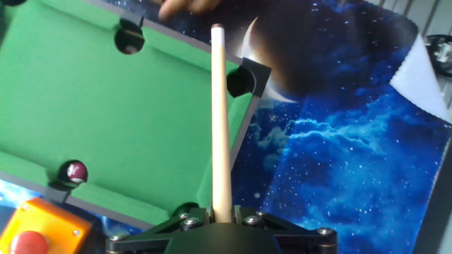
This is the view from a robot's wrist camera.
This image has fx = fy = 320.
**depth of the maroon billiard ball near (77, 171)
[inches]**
14.7

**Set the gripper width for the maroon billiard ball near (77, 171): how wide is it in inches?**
0.9

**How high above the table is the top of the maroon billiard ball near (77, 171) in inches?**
1.9

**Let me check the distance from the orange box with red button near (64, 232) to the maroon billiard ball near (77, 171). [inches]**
2.7

